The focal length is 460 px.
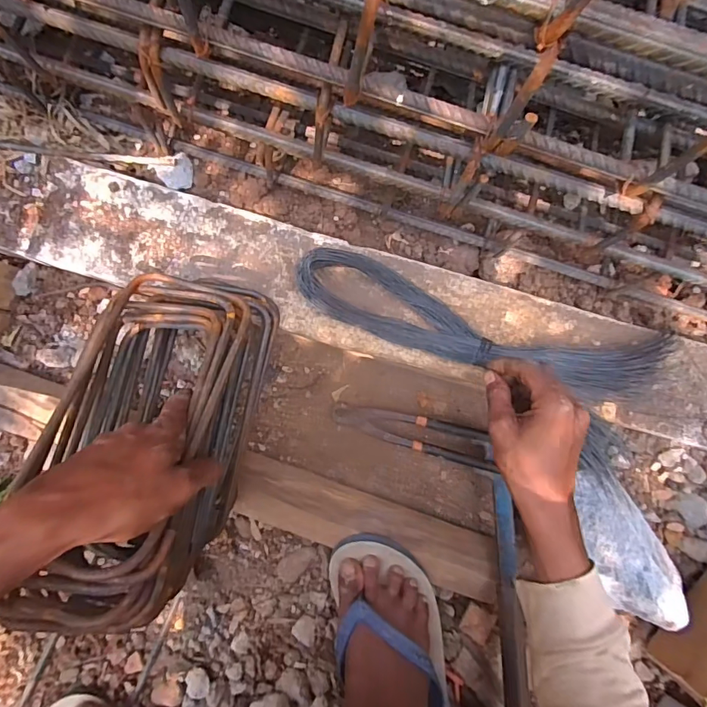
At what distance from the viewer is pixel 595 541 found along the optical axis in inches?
19.84

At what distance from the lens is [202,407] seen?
0.37 meters

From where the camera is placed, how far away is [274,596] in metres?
0.57

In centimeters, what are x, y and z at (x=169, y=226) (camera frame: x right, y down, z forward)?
(-22.2, -15.4, 53.0)

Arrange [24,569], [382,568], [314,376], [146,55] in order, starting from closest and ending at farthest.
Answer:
1. [24,569]
2. [146,55]
3. [382,568]
4. [314,376]

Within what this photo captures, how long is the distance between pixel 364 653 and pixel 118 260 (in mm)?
509

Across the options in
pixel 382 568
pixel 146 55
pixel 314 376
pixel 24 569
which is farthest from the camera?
pixel 314 376

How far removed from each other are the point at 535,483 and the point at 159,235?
1.566ft

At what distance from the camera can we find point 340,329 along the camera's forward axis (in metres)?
0.53

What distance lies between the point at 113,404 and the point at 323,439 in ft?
0.84

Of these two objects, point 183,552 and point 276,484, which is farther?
point 276,484

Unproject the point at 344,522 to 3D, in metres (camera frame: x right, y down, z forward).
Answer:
(-0.011, 0.191, 0.543)

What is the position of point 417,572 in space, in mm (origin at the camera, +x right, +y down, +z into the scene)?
(70, 241, 536)

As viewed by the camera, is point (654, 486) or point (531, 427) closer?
point (531, 427)

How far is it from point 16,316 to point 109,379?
0.26m

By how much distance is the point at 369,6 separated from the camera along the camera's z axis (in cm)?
23.6

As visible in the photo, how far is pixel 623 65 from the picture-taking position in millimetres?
241

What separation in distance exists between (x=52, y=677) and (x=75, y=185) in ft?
1.85

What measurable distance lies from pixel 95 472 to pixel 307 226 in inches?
14.78

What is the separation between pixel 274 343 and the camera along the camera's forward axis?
58.6 centimetres

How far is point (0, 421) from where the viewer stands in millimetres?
530

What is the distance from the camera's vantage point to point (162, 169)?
0.54 m
